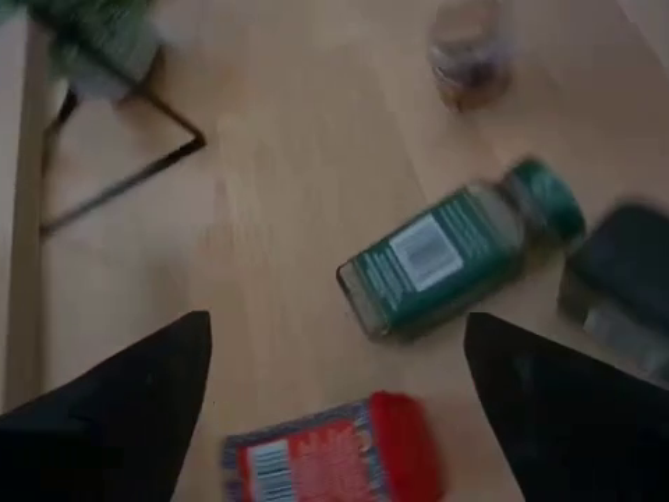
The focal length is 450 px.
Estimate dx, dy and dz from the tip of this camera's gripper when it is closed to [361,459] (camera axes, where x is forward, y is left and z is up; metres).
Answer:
(0.058, -0.007, -0.057)

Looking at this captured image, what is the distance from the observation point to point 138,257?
348 millimetres

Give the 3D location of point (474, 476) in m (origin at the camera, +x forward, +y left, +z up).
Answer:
(0.209, -0.064, -0.103)

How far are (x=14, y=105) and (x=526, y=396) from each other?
240mm

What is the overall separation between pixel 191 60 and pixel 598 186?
332mm

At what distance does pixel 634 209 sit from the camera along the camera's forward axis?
0.463ft

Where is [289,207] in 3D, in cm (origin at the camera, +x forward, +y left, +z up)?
(29.9, 3.1, 2.9)

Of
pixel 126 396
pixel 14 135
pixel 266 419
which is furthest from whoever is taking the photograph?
pixel 266 419

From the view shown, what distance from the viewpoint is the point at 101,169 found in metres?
0.403

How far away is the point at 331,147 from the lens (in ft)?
0.980

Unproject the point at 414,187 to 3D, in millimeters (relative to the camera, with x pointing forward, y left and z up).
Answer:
(265, -46, 37)

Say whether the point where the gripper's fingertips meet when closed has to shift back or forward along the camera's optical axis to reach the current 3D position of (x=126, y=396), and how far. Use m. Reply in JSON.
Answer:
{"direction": "back", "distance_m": 0.046}

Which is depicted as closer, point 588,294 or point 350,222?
point 588,294

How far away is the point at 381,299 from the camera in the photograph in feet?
0.683

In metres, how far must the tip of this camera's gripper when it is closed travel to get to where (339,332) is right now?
0.151

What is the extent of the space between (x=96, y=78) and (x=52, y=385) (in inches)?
10.05

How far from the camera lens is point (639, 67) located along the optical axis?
233mm

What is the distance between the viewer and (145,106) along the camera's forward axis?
1.316 ft

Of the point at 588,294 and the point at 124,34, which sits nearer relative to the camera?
the point at 588,294

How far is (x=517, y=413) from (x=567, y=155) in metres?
0.183

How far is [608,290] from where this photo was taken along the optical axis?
14.1 cm

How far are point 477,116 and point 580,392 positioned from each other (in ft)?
0.705

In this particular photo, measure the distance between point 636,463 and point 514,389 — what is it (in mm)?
28

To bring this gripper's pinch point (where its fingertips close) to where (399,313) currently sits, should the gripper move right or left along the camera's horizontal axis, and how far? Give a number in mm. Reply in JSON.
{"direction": "right", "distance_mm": 25}

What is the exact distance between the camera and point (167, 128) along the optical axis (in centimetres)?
37.8

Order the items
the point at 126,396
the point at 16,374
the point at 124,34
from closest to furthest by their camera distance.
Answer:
the point at 126,396, the point at 16,374, the point at 124,34

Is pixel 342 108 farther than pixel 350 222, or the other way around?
pixel 342 108
